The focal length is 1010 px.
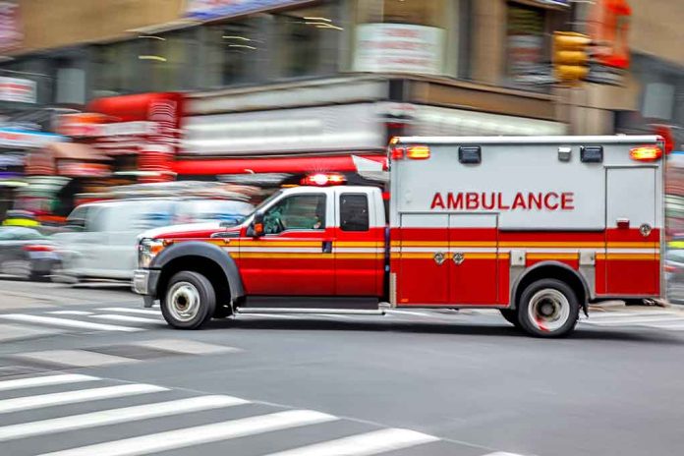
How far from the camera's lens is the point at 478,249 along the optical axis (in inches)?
537

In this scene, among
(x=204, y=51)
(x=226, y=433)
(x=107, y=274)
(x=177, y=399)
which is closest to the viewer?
(x=226, y=433)

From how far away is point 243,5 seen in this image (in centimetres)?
3150

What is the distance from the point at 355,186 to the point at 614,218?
3.56 meters

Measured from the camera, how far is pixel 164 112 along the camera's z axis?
33.5 metres

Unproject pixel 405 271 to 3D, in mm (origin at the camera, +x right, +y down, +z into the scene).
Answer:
(857, 591, 13594)

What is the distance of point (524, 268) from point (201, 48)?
22259 millimetres

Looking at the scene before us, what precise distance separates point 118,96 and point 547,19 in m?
15.8

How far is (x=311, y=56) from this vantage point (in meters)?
29.5

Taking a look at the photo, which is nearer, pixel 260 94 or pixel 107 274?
pixel 107 274

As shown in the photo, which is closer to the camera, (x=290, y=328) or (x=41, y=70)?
(x=290, y=328)

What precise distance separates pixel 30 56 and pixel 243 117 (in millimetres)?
17567

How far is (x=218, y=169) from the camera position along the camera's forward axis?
103ft

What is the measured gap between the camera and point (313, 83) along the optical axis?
2864cm

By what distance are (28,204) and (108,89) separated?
6095 mm

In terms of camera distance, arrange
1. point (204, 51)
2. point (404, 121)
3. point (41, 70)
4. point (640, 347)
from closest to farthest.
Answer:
point (640, 347) → point (404, 121) → point (204, 51) → point (41, 70)

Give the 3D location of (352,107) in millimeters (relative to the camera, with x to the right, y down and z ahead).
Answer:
(283, -3298, 27547)

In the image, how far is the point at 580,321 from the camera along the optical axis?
1727cm

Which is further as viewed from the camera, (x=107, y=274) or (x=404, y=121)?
(x=404, y=121)

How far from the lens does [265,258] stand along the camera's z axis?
45.2ft

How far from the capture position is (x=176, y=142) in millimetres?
33375

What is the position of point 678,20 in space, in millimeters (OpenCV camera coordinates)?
(13087, -8082, 39094)

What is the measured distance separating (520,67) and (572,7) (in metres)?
2.58
